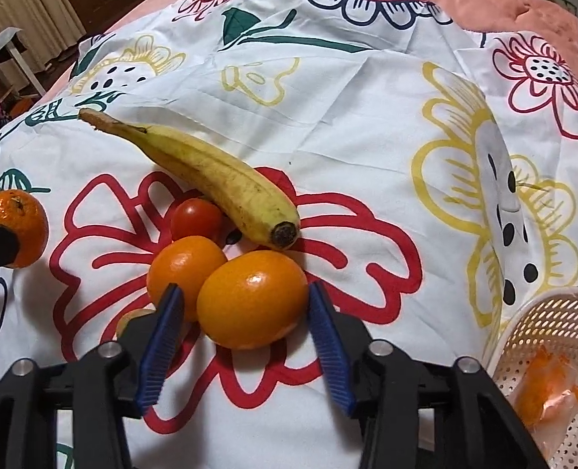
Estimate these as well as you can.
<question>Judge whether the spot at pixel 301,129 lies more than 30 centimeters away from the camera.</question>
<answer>Nope.</answer>
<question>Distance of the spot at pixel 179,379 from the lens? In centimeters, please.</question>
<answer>Approx. 12.3 centimeters.</answer>
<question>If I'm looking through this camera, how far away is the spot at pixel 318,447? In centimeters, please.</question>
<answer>Approx. 9.4 centimeters.</answer>
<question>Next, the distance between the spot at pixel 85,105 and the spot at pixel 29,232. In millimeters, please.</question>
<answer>Approx. 176 millimeters.</answer>
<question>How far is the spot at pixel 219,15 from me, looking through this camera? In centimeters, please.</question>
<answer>Approx. 36.9 centimeters.</answer>
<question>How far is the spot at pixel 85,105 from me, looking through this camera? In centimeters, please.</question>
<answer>Approx. 21.6 centimeters.</answer>
